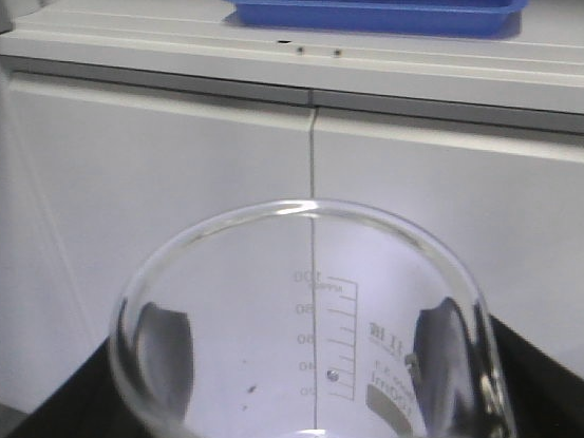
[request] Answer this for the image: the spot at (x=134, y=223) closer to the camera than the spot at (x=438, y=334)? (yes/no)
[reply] No
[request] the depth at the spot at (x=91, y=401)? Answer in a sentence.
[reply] The distance from the camera to the spot at (x=91, y=401) is 7.9cm.
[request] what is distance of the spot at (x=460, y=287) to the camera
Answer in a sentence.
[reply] The spot at (x=460, y=287) is at a depth of 9.9cm.
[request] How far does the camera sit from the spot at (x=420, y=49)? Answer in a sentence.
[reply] Seen from the camera, the spot at (x=420, y=49) lies at a depth of 51.9cm.
